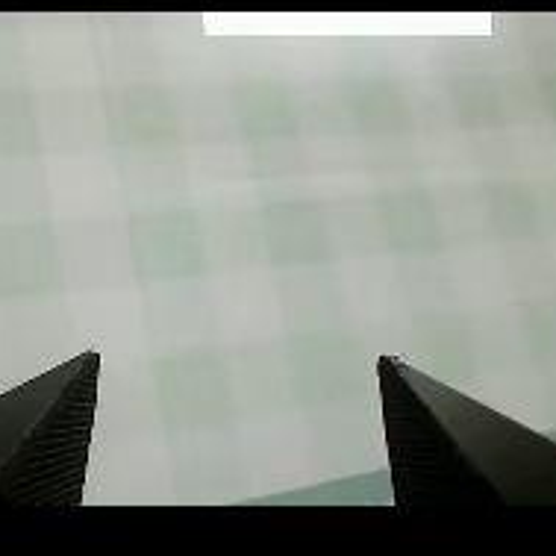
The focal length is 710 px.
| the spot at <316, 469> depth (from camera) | 37.5 cm |
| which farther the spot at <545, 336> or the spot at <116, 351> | The spot at <545, 336> |
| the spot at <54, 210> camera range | 36.7 cm |
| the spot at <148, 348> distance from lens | 36.4 cm |
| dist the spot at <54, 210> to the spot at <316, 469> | 19.4 cm |
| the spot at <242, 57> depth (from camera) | 42.9 cm |
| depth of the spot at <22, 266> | 35.4 cm |
